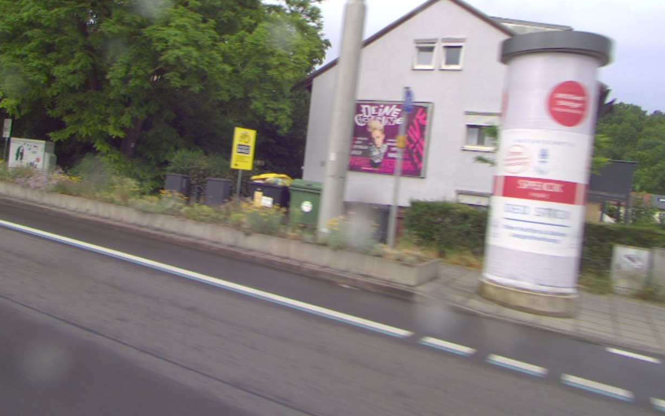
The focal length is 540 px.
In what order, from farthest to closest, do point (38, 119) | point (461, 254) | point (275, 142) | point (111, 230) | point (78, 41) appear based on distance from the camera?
point (275, 142)
point (38, 119)
point (78, 41)
point (461, 254)
point (111, 230)

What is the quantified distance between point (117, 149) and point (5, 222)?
13.1 m

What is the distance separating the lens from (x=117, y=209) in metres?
12.0

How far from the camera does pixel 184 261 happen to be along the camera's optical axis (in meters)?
8.83

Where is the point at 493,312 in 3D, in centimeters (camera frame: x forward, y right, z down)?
(848, 236, 148)

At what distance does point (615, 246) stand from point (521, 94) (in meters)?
5.19

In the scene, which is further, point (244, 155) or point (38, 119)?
point (38, 119)

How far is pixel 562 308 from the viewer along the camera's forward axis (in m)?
8.89

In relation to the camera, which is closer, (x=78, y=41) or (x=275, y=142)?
(x=78, y=41)

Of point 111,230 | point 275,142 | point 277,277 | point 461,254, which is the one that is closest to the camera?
point 277,277

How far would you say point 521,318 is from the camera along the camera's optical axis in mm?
8460

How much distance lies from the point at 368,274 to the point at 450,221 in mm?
4879

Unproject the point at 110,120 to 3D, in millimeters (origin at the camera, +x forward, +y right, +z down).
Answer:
(18863, -8178, -3094)

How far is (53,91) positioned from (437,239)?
42.3 ft

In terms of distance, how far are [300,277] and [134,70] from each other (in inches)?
395

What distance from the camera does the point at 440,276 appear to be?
10691 millimetres

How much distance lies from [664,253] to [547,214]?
4337 millimetres

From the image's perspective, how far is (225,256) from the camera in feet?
33.1

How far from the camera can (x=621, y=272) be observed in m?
11.9

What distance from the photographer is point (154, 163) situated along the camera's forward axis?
2156 cm

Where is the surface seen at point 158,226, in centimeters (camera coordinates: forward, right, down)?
(1146, -383, 39)

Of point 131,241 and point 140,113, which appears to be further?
point 140,113

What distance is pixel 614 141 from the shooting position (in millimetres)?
13125
